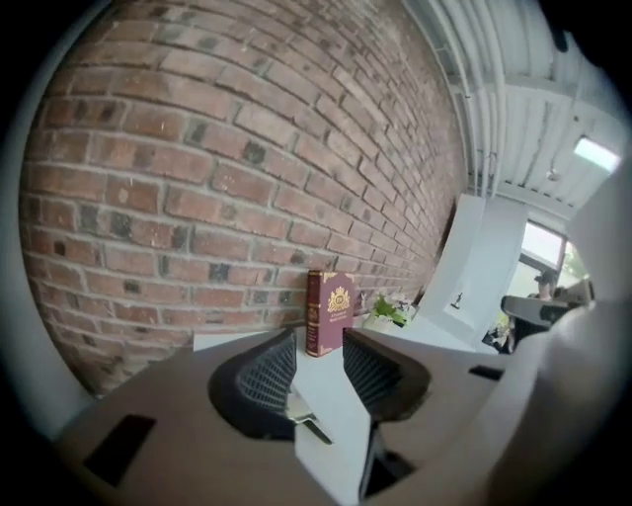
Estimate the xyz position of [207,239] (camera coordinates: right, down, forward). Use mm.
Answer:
(-204, -27, 236)

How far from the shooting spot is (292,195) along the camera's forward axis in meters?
0.301

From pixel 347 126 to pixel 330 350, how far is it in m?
0.582

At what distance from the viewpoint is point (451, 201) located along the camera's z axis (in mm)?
1118

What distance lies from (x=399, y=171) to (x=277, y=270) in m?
0.552

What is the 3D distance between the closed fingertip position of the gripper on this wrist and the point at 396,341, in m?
0.053

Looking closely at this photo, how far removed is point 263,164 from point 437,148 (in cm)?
100.7

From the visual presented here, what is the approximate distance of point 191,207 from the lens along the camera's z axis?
201 mm

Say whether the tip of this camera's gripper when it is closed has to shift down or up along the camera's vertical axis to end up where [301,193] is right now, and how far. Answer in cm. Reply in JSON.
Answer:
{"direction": "up", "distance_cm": 18.8}

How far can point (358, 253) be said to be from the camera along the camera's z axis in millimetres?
506

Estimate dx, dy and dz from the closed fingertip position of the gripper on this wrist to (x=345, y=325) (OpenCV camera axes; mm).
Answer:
(69, 158, 303)

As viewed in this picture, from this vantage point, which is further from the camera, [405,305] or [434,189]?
[434,189]

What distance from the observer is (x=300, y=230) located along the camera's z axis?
1.130 feet

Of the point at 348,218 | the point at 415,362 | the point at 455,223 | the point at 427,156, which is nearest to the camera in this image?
the point at 415,362

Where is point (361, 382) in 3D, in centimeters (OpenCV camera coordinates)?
(2.7, 8.0, 7.4)

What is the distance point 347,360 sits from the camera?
9.3 cm

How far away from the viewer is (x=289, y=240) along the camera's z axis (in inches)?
13.28

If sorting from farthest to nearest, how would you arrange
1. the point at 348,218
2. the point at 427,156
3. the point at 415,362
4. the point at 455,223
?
the point at 455,223 → the point at 427,156 → the point at 348,218 → the point at 415,362

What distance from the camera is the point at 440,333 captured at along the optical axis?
70.1 cm

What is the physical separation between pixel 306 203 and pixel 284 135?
0.148 metres

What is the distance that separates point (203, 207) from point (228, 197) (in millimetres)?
47

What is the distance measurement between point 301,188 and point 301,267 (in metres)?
0.194

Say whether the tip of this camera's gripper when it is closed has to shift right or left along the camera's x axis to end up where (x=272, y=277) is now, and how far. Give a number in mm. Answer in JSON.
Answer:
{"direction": "left", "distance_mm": 120}

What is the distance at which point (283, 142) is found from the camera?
0.808 ft

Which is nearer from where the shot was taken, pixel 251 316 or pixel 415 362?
pixel 415 362

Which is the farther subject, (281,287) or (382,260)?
(382,260)

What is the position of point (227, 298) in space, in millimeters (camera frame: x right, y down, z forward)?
(-204, 100, 294)
